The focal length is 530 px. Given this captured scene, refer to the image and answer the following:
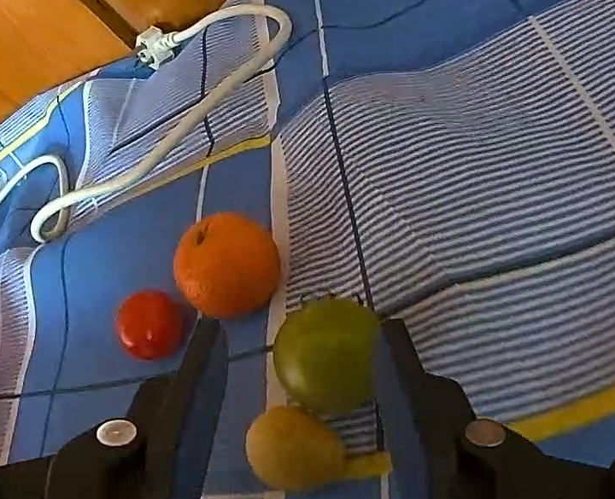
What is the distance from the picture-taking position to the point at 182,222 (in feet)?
0.80

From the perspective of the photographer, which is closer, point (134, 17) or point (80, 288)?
point (80, 288)

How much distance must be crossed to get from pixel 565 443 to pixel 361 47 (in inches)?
7.47

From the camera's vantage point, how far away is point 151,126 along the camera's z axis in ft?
0.97

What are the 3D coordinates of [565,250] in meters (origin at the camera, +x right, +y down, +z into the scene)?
(0.074, 0.002, 0.139)

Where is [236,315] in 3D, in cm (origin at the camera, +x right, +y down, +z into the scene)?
(-2.6, 2.4, 19.2)

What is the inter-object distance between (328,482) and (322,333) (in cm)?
4.4

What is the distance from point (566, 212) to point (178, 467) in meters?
0.13

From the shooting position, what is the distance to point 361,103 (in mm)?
206

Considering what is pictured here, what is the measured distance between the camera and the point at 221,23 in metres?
0.31

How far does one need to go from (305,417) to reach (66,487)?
84 millimetres

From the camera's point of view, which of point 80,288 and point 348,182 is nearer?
point 348,182

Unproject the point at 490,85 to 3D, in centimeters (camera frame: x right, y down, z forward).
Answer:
(7.0, -6.1, 18.4)

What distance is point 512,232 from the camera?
0.497 ft

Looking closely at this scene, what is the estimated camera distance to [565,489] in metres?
0.07

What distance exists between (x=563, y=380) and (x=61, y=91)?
0.42 metres

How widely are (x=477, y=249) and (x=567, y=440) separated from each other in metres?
0.07

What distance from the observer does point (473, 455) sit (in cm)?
7.6

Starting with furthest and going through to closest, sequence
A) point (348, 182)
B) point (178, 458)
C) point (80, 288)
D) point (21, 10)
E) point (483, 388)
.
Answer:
point (21, 10) → point (80, 288) → point (348, 182) → point (483, 388) → point (178, 458)

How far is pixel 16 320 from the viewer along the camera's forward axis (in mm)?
289

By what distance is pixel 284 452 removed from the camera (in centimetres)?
13.7

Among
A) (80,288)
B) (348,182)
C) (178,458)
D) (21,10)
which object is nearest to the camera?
(178,458)
